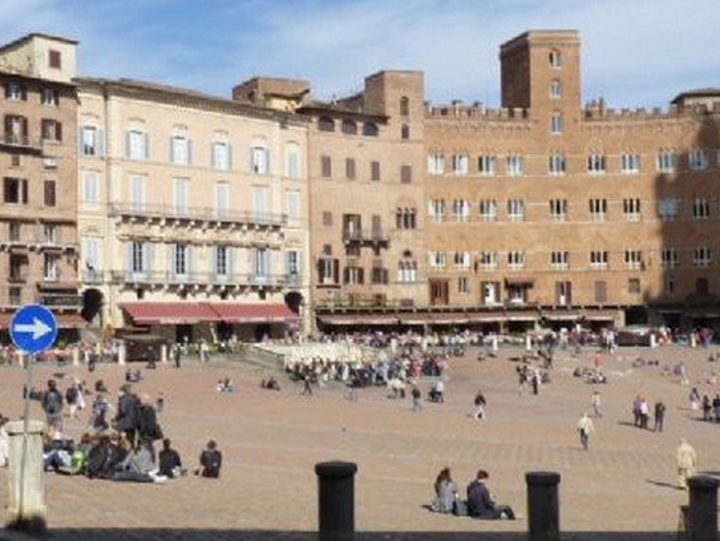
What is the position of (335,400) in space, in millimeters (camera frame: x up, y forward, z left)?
(-4850, 41427, 925)

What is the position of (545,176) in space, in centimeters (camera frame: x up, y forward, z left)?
(667, 8007, -1308)

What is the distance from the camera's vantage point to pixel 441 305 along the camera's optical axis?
7768 centimetres

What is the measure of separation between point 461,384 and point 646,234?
1373 inches

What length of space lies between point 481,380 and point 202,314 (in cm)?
1943

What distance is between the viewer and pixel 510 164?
79769 mm

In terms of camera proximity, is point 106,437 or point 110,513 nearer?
point 110,513

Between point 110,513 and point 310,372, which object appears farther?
point 310,372

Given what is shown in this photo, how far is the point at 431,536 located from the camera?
49.3 ft

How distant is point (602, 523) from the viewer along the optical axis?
58.1ft

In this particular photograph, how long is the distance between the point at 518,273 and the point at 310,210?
1688cm

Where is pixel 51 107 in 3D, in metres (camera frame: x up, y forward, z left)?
(8.76, 59.27, 16.57)

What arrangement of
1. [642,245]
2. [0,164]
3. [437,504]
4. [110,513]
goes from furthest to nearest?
[642,245] → [0,164] → [437,504] → [110,513]

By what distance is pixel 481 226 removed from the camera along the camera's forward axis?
78851mm

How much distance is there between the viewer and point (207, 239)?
215ft

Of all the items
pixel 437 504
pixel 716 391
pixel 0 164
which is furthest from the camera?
pixel 0 164

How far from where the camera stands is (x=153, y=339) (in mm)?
55397

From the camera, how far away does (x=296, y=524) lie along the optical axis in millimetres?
14814

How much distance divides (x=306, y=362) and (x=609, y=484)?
27.0 meters

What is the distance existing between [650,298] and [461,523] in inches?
2567

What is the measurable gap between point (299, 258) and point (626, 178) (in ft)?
82.8

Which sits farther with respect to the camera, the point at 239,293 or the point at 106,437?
the point at 239,293

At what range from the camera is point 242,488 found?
61.3 ft
